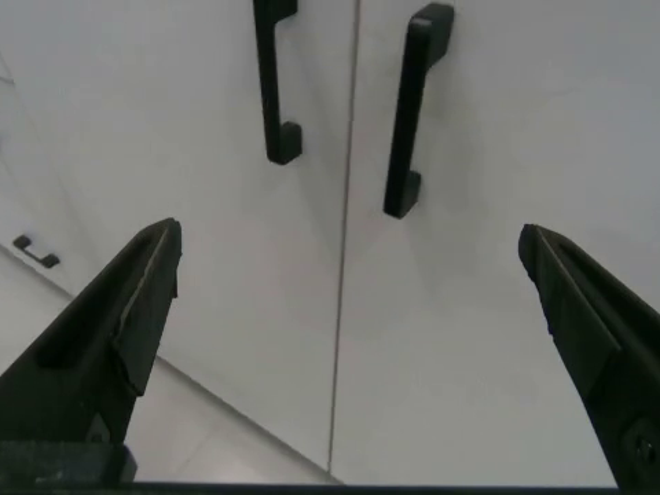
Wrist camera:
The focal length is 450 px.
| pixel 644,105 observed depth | 7.2 in |
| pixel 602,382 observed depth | 3.6 in |
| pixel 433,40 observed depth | 7.5 in |
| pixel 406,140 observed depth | 9.0 in |
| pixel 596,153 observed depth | 8.0 in |
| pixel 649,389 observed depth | 3.0 in |
